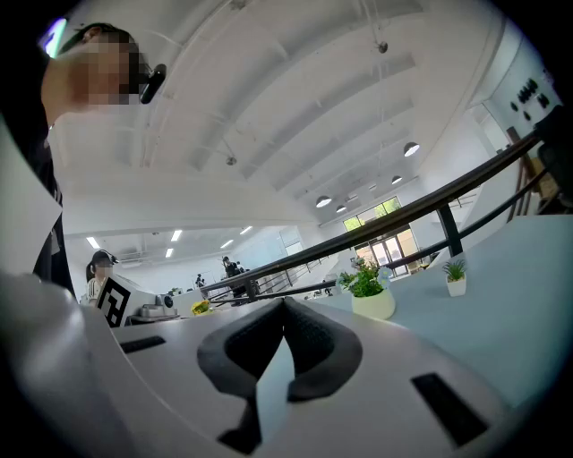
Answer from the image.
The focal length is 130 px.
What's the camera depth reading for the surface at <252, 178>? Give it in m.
3.94 metres

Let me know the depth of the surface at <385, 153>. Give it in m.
3.93 metres

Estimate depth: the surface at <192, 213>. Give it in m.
2.29 metres

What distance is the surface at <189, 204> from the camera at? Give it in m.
2.30 metres

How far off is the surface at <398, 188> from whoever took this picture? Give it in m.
4.68 metres

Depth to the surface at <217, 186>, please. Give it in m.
2.96 metres

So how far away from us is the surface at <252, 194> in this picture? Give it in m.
3.82 metres

